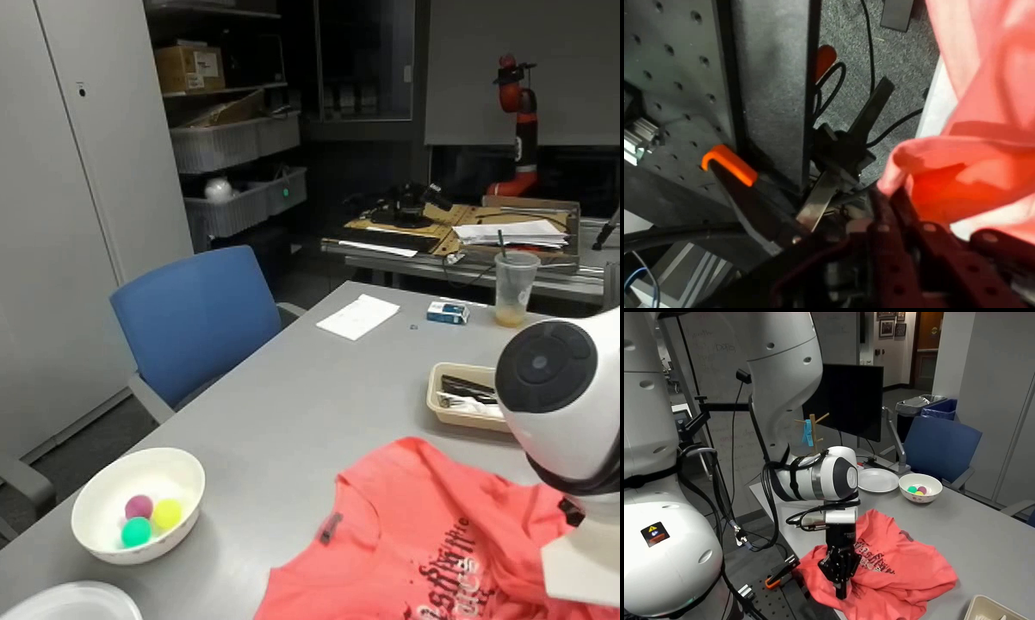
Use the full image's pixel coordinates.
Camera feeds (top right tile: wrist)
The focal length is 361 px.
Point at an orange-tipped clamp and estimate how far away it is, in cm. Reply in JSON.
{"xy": [731, 164], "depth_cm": 24.4}
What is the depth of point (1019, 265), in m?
0.11
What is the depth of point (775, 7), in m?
0.18
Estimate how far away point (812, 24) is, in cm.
18.0
